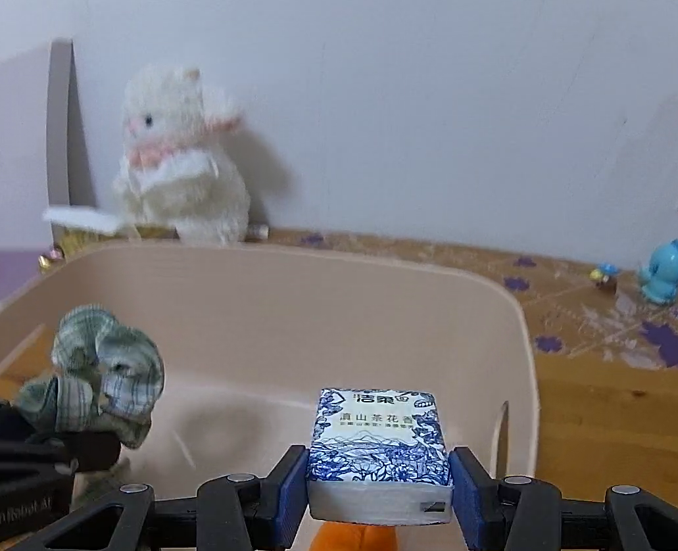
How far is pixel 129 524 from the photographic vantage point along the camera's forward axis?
0.235 ft

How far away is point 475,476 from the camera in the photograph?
0.337 ft

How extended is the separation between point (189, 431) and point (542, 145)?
43.3cm

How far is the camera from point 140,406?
8.09 inches

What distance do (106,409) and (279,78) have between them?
425mm

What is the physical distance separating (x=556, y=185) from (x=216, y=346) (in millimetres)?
388

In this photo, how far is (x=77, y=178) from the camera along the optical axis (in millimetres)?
648

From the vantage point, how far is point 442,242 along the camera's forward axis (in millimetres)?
560

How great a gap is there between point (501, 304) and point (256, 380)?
0.178 m

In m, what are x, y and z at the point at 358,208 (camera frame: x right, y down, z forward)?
(0.021, -0.079, 0.571)

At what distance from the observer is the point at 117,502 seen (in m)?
0.079

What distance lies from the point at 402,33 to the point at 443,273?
323 mm

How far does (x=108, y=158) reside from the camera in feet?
2.035

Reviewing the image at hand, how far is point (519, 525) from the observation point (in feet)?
0.233

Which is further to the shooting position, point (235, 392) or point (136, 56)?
point (136, 56)

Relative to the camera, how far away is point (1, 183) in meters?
0.582

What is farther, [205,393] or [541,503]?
[205,393]

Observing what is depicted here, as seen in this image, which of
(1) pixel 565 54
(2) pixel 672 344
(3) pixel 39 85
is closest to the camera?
(2) pixel 672 344

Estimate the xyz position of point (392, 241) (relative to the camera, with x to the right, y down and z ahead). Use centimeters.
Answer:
(6.1, -3.9, 56.3)

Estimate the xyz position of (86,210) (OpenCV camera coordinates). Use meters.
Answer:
(-0.245, -0.069, 0.430)

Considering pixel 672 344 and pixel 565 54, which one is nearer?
pixel 672 344

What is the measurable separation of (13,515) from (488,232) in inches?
20.51

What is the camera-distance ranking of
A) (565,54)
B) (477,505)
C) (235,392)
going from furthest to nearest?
(565,54)
(235,392)
(477,505)
